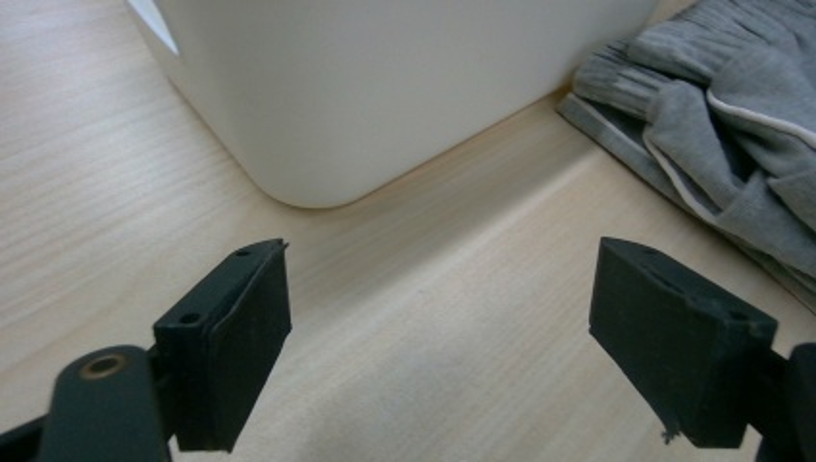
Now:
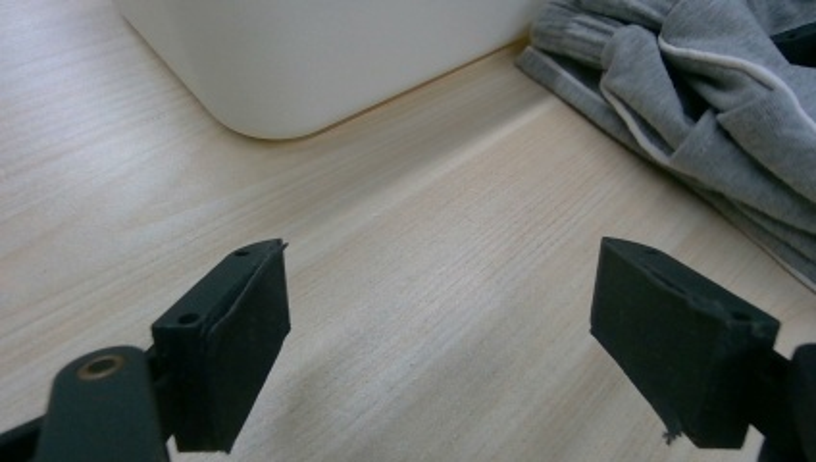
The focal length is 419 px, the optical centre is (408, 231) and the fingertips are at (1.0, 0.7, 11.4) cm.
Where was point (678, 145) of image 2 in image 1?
[725, 206]
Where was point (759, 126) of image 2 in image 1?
[812, 195]
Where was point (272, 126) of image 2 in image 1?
[313, 193]
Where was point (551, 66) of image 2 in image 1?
[593, 115]
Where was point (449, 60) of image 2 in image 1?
[494, 115]
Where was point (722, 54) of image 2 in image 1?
[776, 117]
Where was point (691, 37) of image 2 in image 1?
[743, 94]
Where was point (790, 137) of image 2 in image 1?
out of view
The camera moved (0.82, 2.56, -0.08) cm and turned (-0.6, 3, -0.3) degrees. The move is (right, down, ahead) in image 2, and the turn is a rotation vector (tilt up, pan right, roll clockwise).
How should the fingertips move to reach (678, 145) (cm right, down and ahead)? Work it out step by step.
Same point in image 1: (725, 206)
Lens distortion: small
Without the rotation = (725, 206) rotated by (0.6, -3, 0.3) degrees = (692, 204)
Shift in y = 204 - 145 = 59 px
Pixels from centre = 204 - 231 = -27 px
Depth = (focal length * move down - pixels from centre * move ahead) / shift = (419 * 2.56 - (-27) * (-0.08)) / 59 = (1072.64 - 2.16) / 59 = 1070.48 / 59 = 18.1 cm
Right of the camera ~ 11.8 cm
Down from the camera ~ -3.8 cm
From the fingertips = (right, down, depth) - fingertips = (11.8, -3.8, 18.1) - (1.0, 0.7, 11.4) = (10.8, -4.5, 6.7) cm
If I closed now, would that point be between the fingertips? no
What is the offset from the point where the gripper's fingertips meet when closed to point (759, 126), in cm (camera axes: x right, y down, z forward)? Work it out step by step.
Same point in image 1: (812, 195)
Lens distortion: small
Without the rotation = (812, 195) rotated by (0.6, -3, 0.3) degrees = (772, 194)
Shift in y = 194 - 126 = 68 px
Pixels from centre = 194 - 231 = -37 px
Depth = (focal length * move down - pixels from centre * move ahead) / shift = (419 * 2.56 - (-37) * (-0.08)) / 68 = (1072.64 - 2.96) / 68 = 1069.68 / 68 = 15.7 cm
Right of the camera ~ 13.3 cm
Down from the camera ~ -4.0 cm
From the fingertips = (right, down, depth) - fingertips = (13.3, -4.0, 15.7) - (1.0, 0.7, 11.4) = (12.3, -4.7, 4.3) cm
If I closed now, would that point be between the fingertips? no
